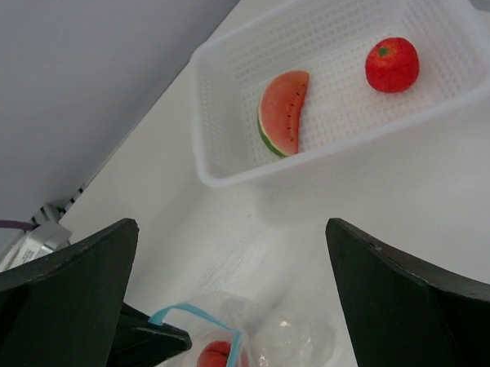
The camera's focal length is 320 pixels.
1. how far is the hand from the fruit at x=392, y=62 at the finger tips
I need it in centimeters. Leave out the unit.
35.4
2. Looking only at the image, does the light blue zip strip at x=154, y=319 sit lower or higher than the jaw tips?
lower
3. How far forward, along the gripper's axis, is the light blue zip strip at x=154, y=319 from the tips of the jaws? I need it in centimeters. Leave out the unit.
1.6
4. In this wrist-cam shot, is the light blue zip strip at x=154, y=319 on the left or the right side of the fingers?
left
